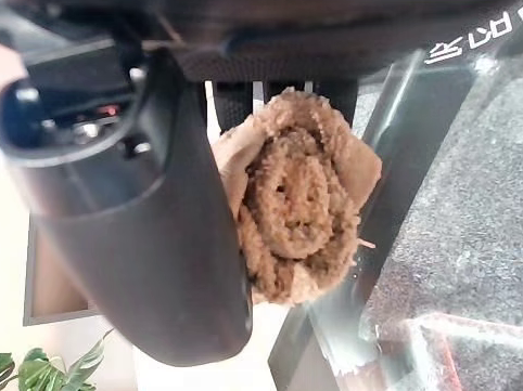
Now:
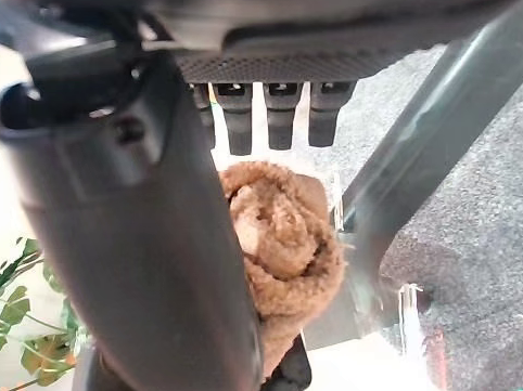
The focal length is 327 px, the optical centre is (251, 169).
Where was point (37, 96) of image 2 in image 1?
on the gripper
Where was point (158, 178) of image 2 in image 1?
on the gripper
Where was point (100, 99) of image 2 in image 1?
on the gripper
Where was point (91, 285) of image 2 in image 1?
on the gripper
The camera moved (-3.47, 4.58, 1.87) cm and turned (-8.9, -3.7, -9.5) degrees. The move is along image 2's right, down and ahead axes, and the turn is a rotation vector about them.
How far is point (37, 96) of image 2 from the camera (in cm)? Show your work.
Same point in image 1: it moves with the camera, so can't triangulate
Depth ≈ 5.9 cm
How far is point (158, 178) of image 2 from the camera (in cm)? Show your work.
Same point in image 1: it moves with the camera, so can't triangulate
Depth ≈ 6.1 cm
